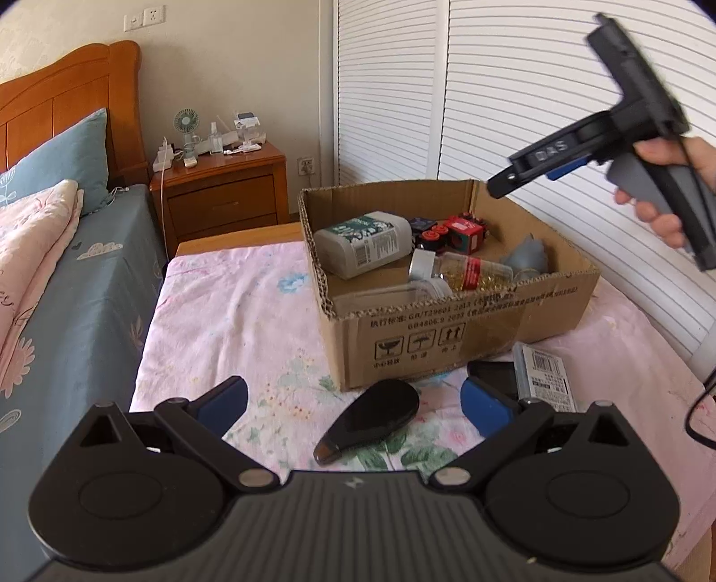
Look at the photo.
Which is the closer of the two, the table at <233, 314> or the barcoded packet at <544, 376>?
barcoded packet
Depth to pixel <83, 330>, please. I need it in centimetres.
40.8
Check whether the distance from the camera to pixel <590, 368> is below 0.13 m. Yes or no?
No
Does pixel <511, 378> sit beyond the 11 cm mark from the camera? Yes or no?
Yes
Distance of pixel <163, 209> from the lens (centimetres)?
93.0
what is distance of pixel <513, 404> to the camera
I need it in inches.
3.8
